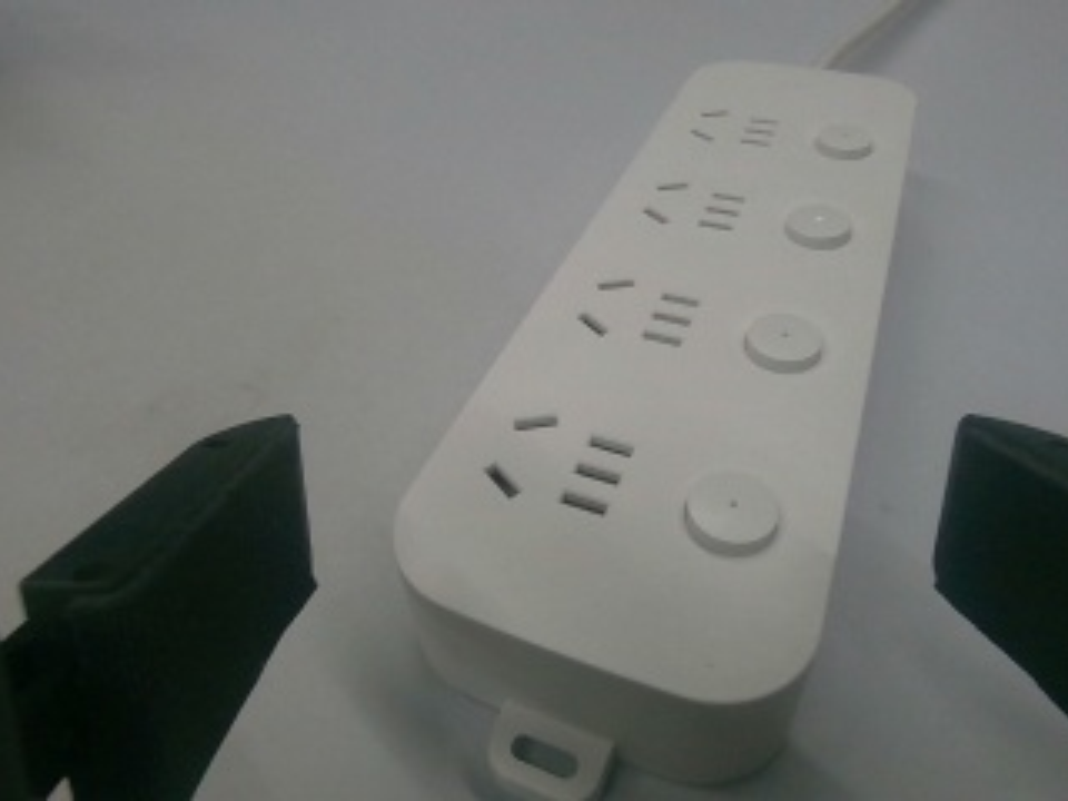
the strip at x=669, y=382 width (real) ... 66 mm
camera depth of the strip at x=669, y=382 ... 133 mm
